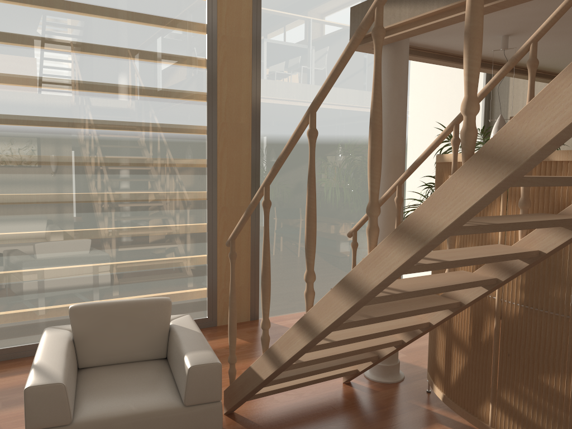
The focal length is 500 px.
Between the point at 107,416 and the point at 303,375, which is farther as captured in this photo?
the point at 303,375

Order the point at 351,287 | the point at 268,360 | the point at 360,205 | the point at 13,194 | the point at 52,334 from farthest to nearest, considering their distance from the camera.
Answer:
1. the point at 360,205
2. the point at 13,194
3. the point at 52,334
4. the point at 268,360
5. the point at 351,287

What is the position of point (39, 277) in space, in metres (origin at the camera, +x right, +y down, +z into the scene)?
(-1.98, 0.51, 3.99)

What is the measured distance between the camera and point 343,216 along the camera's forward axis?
552 cm

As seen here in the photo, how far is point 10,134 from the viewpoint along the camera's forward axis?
12.5ft

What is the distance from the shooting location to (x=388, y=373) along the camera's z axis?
3.62 m

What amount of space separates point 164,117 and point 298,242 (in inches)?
73.9

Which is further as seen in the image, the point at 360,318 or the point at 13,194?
the point at 13,194

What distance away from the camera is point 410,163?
5972 mm

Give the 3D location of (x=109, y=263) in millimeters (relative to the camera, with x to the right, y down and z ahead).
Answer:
(-1516, 425, 4261)

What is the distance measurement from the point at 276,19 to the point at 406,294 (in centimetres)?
361

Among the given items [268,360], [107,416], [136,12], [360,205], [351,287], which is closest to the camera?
[351,287]

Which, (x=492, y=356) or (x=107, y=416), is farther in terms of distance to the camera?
(x=492, y=356)

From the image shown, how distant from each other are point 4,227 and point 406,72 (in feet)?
10.6

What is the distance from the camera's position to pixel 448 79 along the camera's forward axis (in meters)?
6.18

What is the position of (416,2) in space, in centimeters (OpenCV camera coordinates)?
(80, -129, 302)

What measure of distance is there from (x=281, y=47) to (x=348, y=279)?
11.7 ft

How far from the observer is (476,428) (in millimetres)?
2972

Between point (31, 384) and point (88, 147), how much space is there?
93.0 inches

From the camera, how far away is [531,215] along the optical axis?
6.92 ft

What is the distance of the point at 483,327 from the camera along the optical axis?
2.74 metres

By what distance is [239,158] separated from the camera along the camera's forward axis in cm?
480

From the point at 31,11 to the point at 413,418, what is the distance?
13.1ft
